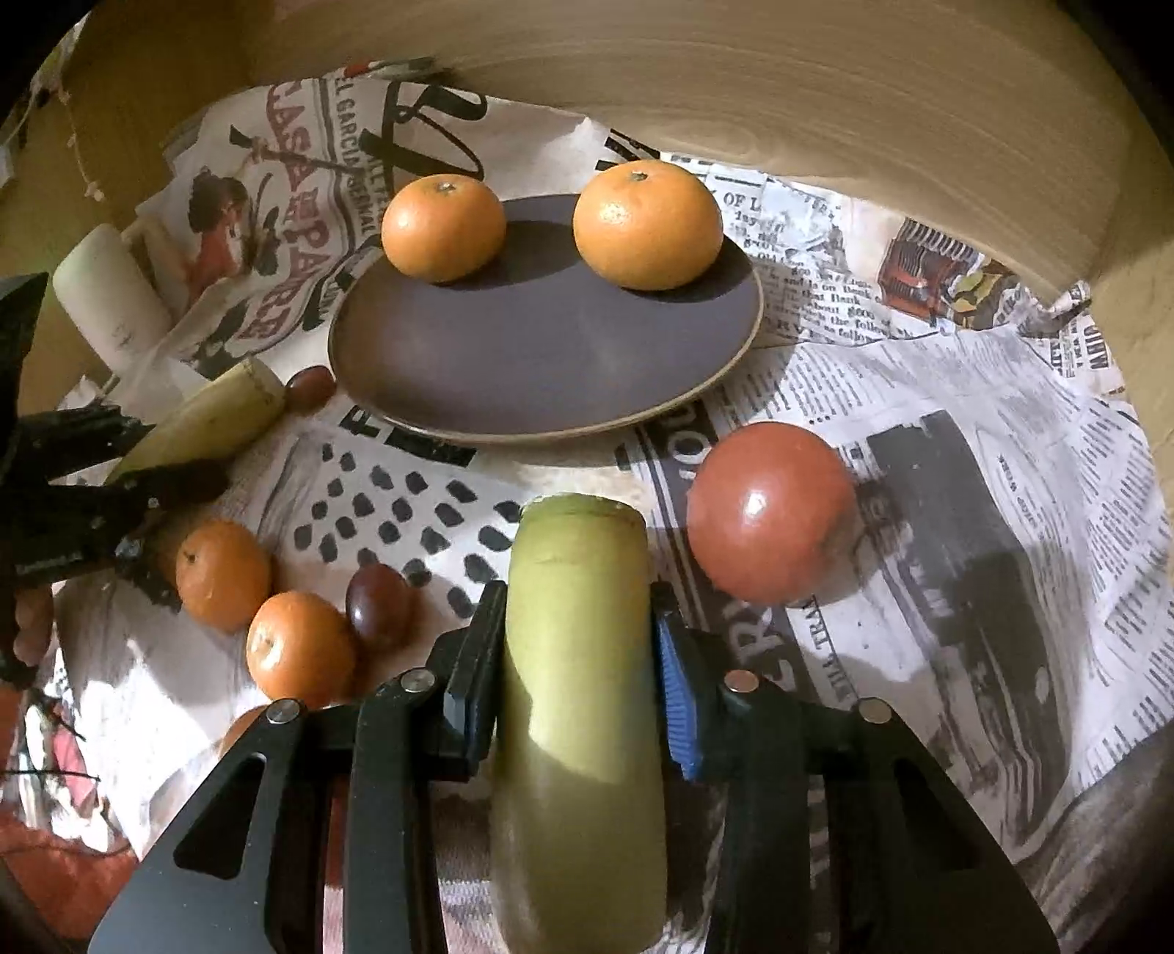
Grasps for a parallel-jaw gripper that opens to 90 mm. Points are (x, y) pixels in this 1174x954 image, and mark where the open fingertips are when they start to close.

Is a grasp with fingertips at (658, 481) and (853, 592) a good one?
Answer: Yes

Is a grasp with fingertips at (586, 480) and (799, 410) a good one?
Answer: No

